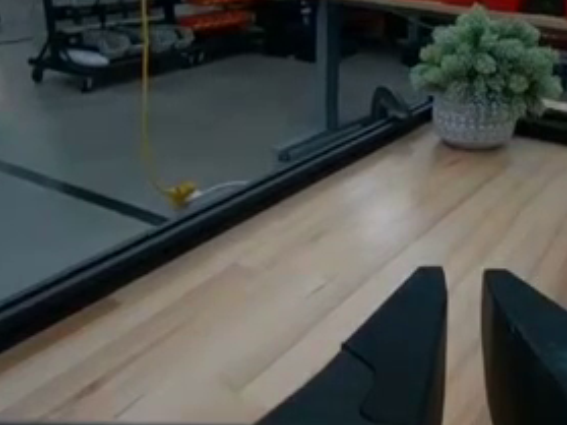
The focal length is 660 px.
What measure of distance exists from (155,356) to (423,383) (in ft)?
1.16

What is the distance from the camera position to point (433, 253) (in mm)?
496

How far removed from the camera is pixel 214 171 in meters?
2.98

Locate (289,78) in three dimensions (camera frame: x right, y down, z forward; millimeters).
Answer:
(55, -890, 4414)

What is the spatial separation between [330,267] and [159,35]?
4.24m

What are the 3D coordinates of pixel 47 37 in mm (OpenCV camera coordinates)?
(-1301, -993, 4001)

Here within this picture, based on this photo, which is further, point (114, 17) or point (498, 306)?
point (114, 17)

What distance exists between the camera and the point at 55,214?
264.0 centimetres

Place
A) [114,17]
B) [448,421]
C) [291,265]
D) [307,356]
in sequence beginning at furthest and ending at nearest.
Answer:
[114,17] → [291,265] → [307,356] → [448,421]

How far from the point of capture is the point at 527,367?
76mm

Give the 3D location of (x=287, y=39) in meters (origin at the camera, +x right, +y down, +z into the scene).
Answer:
(0.045, -1.279, 4.918)

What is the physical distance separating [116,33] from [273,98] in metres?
0.99

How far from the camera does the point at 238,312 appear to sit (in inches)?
17.28

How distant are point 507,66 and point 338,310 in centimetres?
35.4

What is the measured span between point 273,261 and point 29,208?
7.787ft

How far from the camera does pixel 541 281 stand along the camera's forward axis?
0.45m

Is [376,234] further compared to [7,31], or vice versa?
[7,31]

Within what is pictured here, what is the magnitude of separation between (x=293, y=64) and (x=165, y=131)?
1.59m

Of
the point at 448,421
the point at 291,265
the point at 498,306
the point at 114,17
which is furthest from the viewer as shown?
the point at 114,17

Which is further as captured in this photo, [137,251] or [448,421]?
[137,251]

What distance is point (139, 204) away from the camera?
2.69 m

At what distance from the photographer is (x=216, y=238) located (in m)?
0.53

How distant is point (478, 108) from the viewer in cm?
66.2
